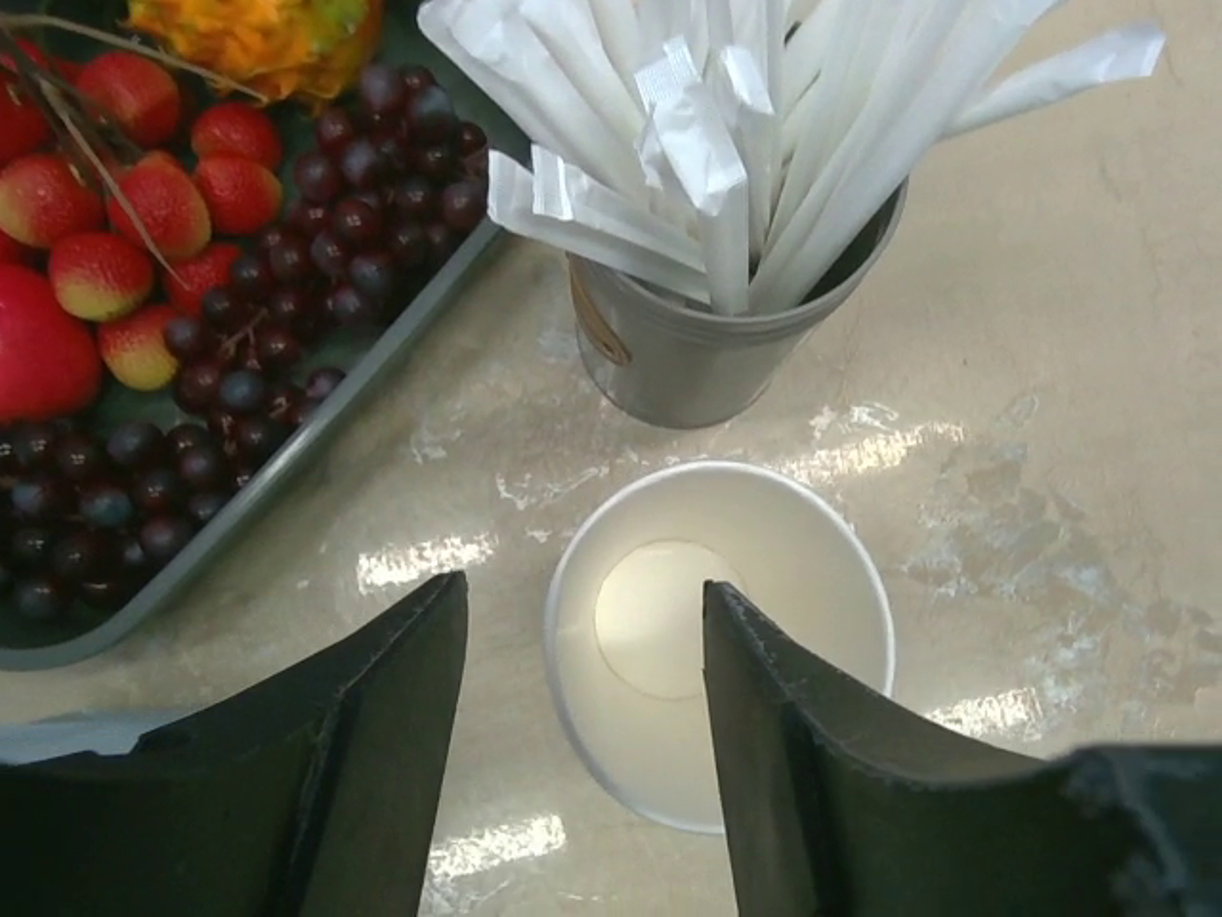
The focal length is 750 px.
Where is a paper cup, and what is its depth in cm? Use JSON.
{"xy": [825, 581], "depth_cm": 20.5}
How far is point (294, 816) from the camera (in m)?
0.07
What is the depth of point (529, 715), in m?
0.35
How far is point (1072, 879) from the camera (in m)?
0.03
